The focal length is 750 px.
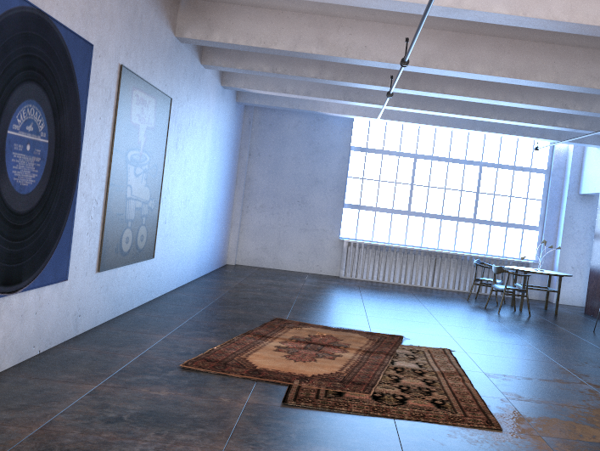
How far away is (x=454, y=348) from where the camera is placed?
8.98 metres

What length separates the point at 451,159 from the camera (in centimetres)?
1710

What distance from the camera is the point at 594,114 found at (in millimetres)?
11507

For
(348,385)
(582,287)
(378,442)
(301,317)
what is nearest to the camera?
(378,442)

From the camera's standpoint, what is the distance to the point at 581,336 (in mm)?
11360

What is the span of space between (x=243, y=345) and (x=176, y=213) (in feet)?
13.2

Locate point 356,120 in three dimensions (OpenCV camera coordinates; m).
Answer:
(1.29, -2.41, 17.21)

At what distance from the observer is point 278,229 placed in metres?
17.2

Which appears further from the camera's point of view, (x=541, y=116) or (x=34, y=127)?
(x=541, y=116)

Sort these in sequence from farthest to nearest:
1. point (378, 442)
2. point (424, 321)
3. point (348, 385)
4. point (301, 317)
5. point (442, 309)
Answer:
point (442, 309), point (424, 321), point (301, 317), point (348, 385), point (378, 442)

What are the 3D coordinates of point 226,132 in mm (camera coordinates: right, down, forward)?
(-1433, -1803, 14806)

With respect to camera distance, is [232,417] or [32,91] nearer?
[232,417]

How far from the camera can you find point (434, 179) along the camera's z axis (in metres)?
17.1

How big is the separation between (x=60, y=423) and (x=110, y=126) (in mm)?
3721

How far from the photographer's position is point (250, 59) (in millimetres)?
11630

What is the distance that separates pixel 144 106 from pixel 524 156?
10795 millimetres

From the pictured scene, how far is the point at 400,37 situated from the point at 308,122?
7.52m

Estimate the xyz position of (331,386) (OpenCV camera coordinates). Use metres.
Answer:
(0.27, 1.35, 6.28)

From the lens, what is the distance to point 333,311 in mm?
11150

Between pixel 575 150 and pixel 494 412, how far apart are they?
1179 centimetres

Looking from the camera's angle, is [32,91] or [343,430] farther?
[32,91]

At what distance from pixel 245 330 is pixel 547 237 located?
10.4 meters

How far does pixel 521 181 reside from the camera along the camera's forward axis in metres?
17.0
